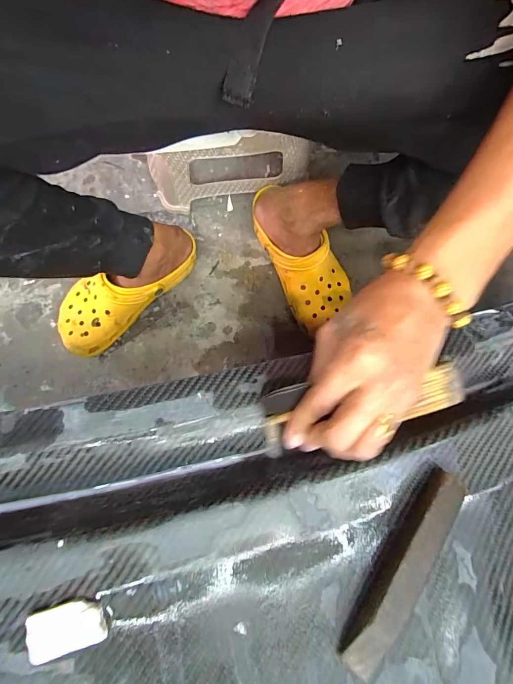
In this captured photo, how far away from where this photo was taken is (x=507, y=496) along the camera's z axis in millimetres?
275

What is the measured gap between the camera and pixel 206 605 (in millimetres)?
246

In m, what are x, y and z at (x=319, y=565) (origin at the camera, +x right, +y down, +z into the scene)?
(0.044, 0.157, 0.255)

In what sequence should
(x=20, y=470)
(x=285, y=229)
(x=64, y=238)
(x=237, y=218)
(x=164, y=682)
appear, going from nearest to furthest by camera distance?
(x=164, y=682) < (x=20, y=470) < (x=64, y=238) < (x=285, y=229) < (x=237, y=218)

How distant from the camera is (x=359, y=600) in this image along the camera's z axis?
9.79 inches

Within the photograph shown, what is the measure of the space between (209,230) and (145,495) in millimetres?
491

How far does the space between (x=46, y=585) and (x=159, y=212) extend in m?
0.575

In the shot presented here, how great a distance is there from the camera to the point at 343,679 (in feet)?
0.762

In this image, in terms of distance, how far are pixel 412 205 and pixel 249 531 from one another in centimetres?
36.4

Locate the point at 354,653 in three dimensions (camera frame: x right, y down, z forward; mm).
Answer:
(62, 198, 230)

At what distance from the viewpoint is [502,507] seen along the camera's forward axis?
0.895 ft

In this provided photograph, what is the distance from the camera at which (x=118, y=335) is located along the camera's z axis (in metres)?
0.589

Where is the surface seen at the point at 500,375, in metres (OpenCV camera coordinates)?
(0.208, 0.029, 0.309)

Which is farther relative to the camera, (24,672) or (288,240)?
(288,240)

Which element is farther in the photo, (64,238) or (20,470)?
(64,238)

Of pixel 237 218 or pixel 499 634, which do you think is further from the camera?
pixel 237 218

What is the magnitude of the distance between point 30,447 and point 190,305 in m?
0.381

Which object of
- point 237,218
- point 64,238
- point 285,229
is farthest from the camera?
point 237,218

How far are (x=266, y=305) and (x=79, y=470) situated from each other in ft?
1.355

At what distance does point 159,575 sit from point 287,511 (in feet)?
0.321

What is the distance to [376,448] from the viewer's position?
233mm

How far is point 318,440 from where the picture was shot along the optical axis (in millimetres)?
245

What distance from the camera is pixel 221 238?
64.8 cm
